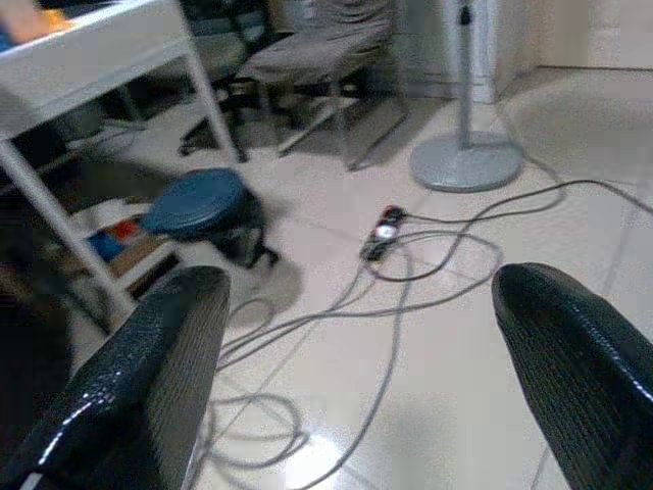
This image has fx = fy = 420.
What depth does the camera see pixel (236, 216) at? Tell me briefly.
Roughly 103.0 cm from the viewpoint.
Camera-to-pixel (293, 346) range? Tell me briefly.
Around 103.1 cm.
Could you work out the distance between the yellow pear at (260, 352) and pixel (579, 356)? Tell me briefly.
I can't see the yellow pear here.
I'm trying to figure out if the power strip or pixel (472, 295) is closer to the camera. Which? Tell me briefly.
Pixel (472, 295), it seems.
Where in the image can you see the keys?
I can't see the keys here.
